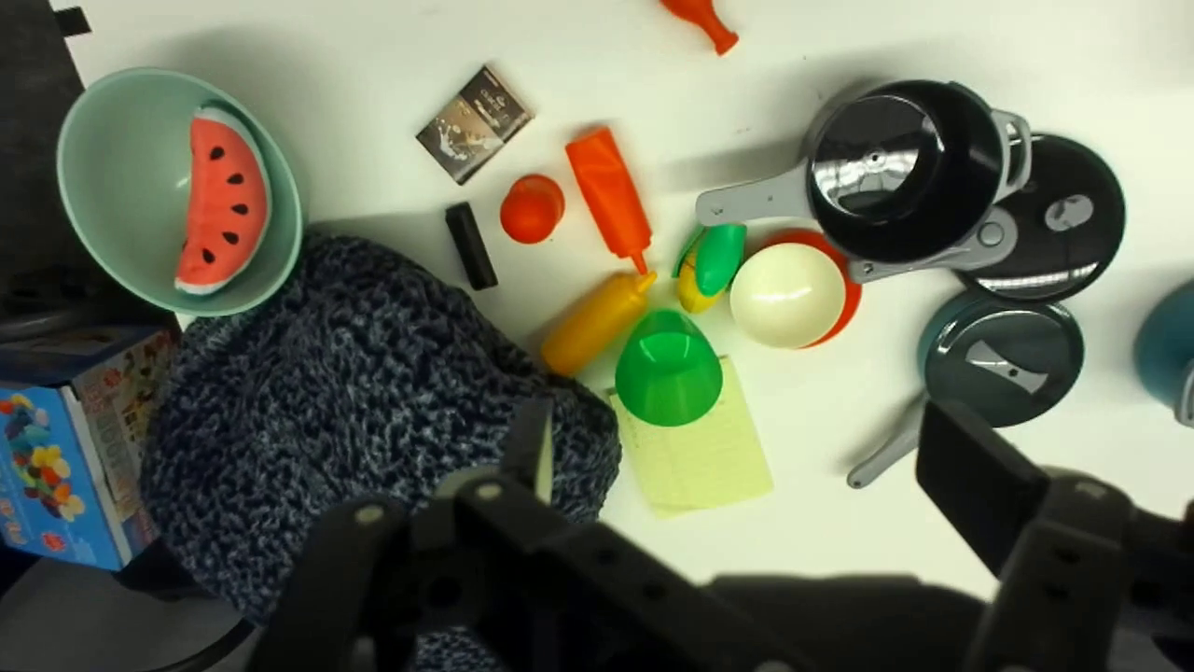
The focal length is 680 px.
Give me the direct distance from the green cup near [670, 370] to the pale aqua blue bowl near [112, 196].
Answer: 42.2 centimeters
Need the watermelon plushie's length.
Answer: 11.3 centimeters
Q: distance between the black pot near [900, 172] and the watermelon plushie near [227, 204]?
Answer: 47.7 centimeters
